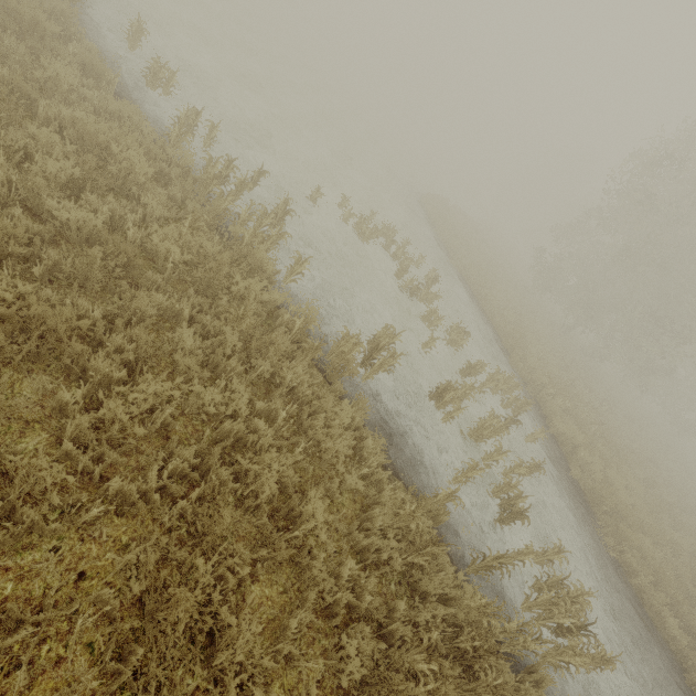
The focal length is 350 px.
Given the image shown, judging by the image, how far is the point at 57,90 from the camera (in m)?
5.48

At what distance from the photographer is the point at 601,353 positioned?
25588 millimetres

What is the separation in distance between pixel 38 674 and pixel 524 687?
519 cm

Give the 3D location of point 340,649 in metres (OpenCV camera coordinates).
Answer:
(-0.08, 3.07, 3.60)

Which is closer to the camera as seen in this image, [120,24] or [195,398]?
[195,398]

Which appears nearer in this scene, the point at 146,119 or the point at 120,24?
the point at 146,119

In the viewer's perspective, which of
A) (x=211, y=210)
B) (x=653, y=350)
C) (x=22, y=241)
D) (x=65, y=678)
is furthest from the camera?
(x=653, y=350)

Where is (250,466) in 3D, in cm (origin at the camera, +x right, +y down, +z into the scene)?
(-101, 123, 368)

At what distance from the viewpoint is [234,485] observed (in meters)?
3.53

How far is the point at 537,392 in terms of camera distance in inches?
561

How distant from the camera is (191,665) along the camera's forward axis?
2416mm

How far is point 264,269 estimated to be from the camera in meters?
5.86

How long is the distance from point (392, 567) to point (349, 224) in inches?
426

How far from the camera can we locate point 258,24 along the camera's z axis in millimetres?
26919

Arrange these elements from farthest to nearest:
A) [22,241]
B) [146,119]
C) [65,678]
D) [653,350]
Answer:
[653,350] → [146,119] → [22,241] → [65,678]

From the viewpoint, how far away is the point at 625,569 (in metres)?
9.47

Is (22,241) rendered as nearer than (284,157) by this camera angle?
Yes

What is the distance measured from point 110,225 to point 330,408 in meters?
3.98

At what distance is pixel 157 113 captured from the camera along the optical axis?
7.84 m

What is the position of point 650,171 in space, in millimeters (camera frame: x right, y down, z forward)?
(16213, -9466, 18850)
